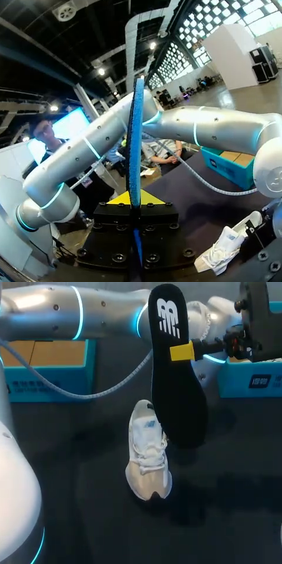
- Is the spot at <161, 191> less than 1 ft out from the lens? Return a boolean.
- False
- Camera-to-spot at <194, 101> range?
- 20.7 ft.
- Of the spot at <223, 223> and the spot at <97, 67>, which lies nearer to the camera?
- The spot at <223, 223>.
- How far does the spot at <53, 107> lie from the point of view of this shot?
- 18.5 ft.
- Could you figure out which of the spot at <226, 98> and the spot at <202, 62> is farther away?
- The spot at <202, 62>.
